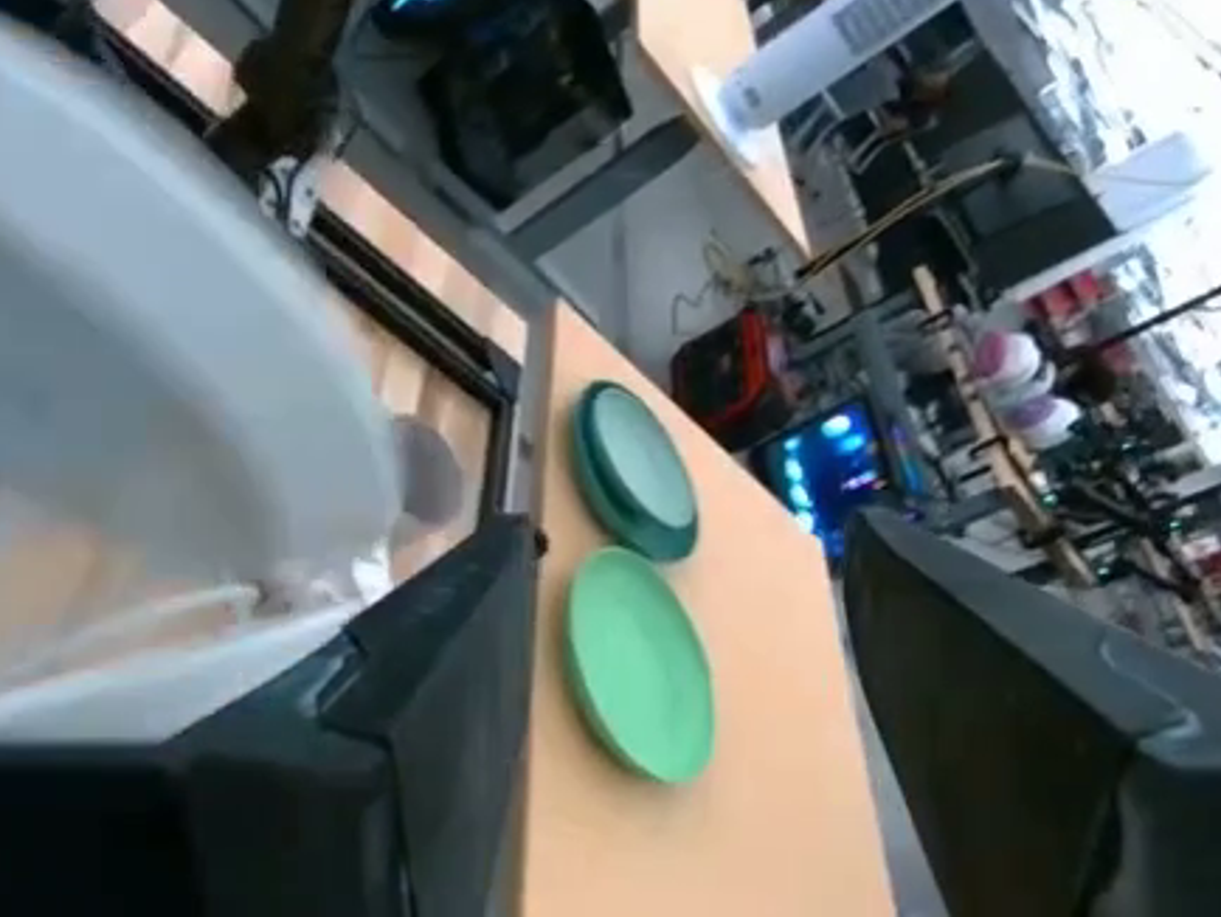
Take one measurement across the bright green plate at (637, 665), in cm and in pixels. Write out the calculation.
Actual span ≈ 23.9 cm
Opposite edges: (599, 553), (675, 779)
Span in pixels = sqrt((675 - 599)^2 + (779 - 553)^2) = 238 px
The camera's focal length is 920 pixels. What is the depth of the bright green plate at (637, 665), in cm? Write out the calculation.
Distance from the camera = focal length * actual span / span in pixels = 920 * 23.9 / 238 = 92.4 cm
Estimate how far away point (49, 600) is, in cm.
54.4
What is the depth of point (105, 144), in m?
0.212
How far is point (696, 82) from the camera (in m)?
2.194
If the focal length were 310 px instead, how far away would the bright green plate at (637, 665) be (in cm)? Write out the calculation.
Distance from the camera = focal length * actual span / span in pixels = 310 * 23.9 / 238 = 31.1 cm
